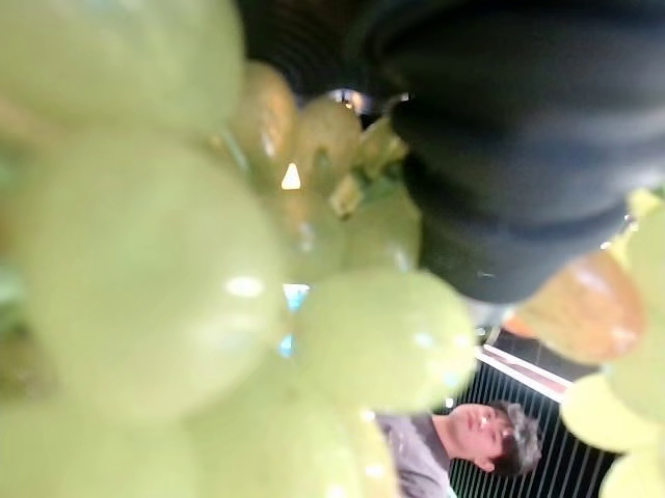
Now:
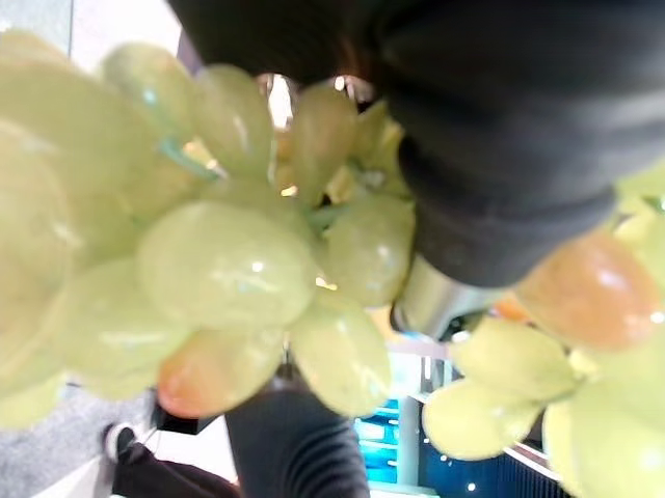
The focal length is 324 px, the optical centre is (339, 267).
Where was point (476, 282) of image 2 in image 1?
on the gripper
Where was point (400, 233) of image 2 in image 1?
moved
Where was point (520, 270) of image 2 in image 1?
moved
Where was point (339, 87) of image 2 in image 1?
moved
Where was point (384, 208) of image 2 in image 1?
moved
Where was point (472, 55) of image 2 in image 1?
on the gripper
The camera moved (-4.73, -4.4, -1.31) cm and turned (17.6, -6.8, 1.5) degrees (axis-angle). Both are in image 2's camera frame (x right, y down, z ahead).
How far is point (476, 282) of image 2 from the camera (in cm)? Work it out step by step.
Same point in image 1: it moves with the camera, so can't triangulate
Depth ≈ 7.0 cm
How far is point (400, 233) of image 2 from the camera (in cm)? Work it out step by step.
Same point in image 1: it moved, so can't triangulate
Depth ≈ 7.6 cm
